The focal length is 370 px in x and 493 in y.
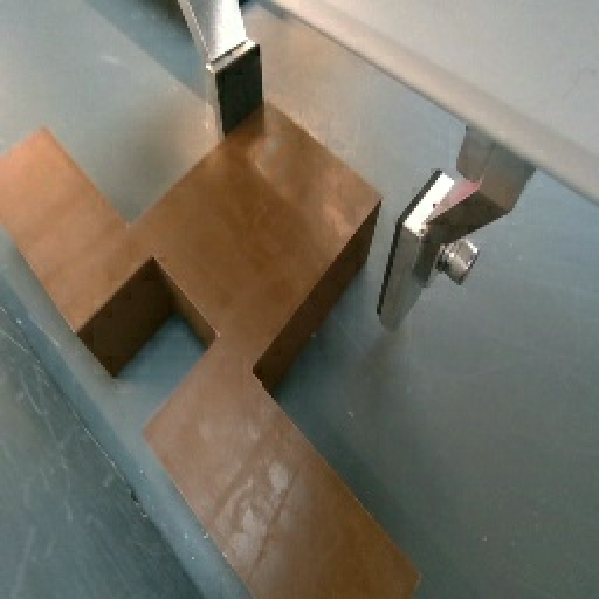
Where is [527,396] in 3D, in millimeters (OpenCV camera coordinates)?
(90, 28, 138)

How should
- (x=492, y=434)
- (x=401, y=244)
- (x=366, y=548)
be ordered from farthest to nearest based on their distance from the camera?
1. (x=492, y=434)
2. (x=401, y=244)
3. (x=366, y=548)

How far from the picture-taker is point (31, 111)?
194 millimetres

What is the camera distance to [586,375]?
0.14 meters

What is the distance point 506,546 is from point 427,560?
0.088ft

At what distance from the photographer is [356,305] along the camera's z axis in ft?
0.50

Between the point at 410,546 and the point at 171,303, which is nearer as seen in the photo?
the point at 410,546

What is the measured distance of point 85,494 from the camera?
0.11 m

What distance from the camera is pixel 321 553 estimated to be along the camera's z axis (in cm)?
8.9

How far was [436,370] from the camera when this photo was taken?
142 mm

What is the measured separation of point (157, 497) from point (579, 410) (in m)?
0.16

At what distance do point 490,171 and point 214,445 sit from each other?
8.9 cm

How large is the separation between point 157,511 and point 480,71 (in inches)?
5.06

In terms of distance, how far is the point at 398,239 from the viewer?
0.11 m

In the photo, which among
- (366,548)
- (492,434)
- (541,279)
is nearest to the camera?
(366,548)

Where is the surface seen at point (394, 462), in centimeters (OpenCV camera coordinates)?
(3.6, 4.3, 12.9)

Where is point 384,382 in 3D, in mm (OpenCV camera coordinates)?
(35, 24, 140)

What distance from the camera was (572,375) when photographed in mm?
142

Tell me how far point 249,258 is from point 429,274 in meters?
0.06

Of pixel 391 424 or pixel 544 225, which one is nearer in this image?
pixel 391 424

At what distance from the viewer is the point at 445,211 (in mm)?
101

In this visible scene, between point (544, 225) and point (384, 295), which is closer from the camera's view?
point (384, 295)

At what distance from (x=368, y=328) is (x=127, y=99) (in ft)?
0.53
